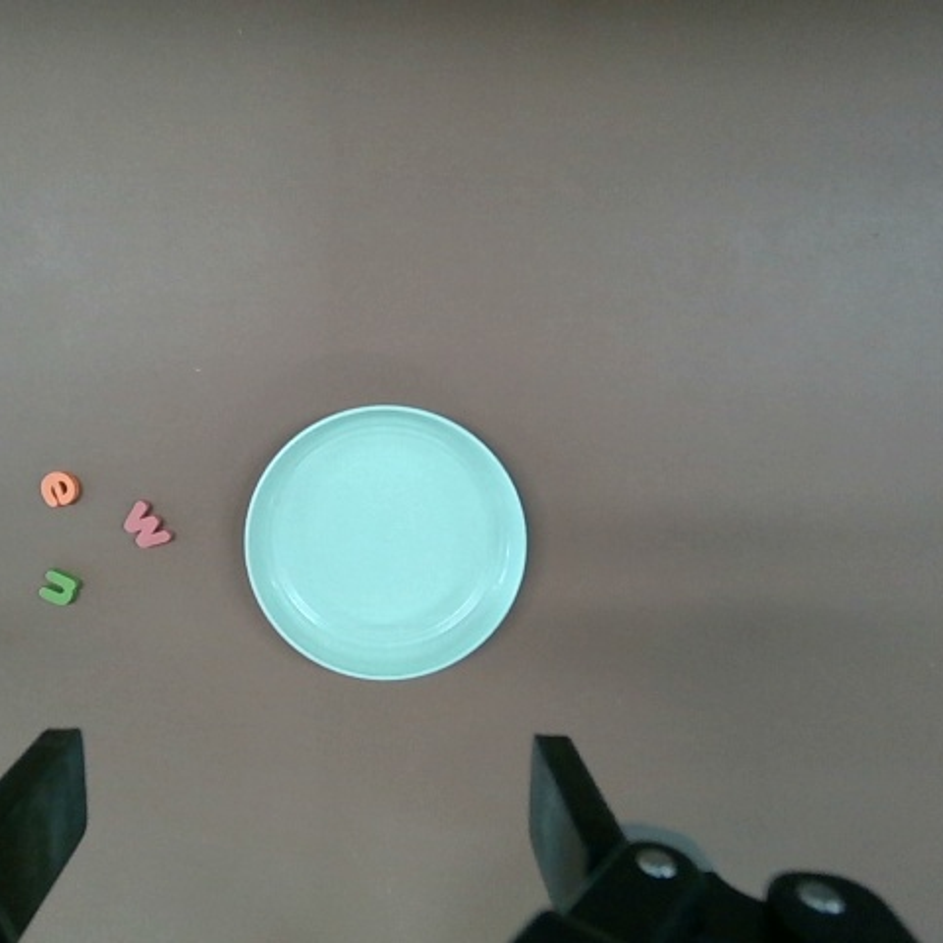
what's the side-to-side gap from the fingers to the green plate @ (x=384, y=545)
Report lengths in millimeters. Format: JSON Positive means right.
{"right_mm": 29}
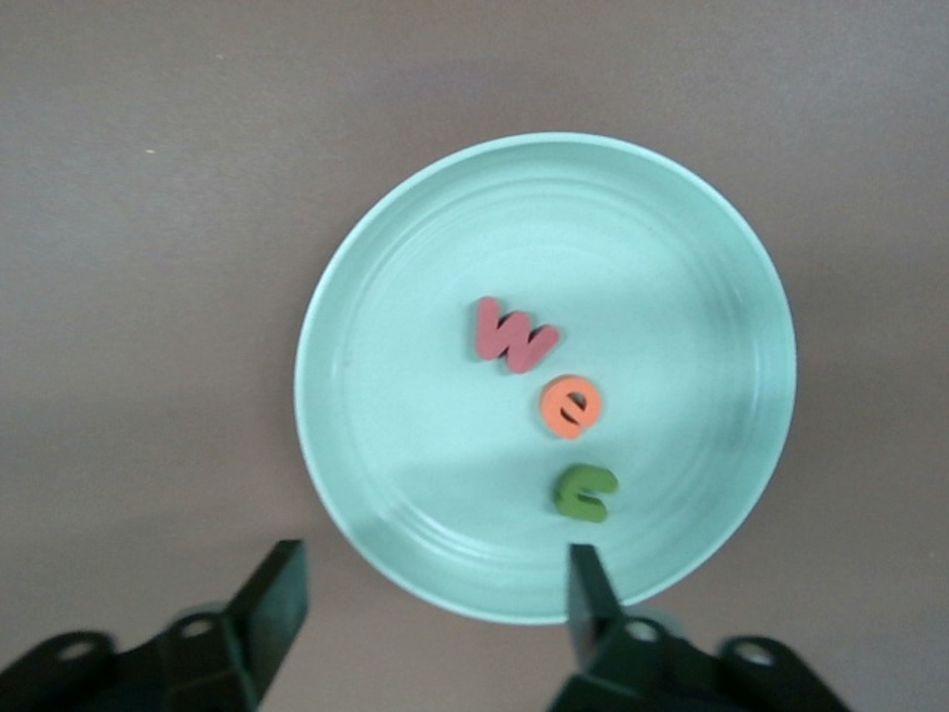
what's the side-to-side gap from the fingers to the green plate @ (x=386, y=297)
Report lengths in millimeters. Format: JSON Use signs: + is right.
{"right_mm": -25}
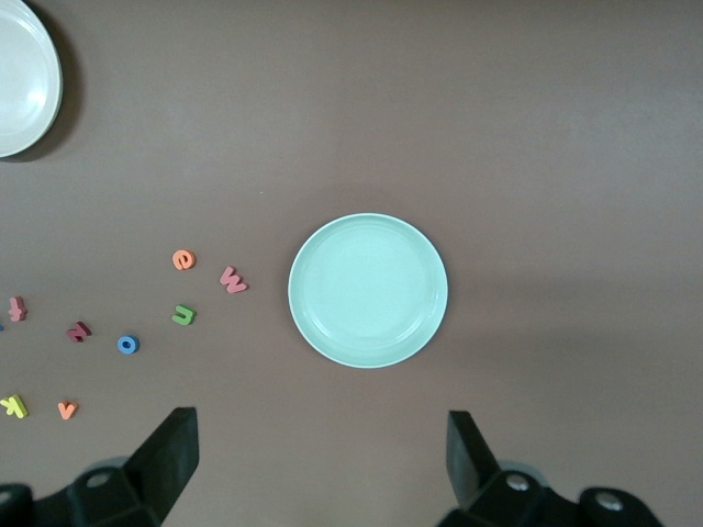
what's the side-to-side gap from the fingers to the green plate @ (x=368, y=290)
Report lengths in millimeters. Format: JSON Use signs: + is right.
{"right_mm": 33}
